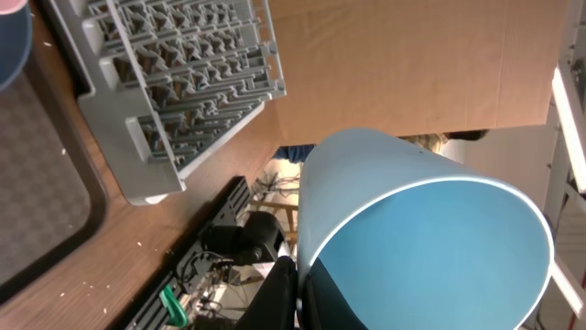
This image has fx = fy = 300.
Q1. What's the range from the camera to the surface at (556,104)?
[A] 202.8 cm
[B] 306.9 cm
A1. [B]

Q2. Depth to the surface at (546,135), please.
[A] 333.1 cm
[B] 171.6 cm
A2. [A]

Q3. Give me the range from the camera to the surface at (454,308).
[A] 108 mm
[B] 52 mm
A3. [A]

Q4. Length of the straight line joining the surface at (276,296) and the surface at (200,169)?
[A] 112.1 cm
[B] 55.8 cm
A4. [B]

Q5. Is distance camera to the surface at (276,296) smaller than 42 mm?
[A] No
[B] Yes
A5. [A]

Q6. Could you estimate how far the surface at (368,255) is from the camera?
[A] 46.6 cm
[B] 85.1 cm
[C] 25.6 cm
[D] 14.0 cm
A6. [D]

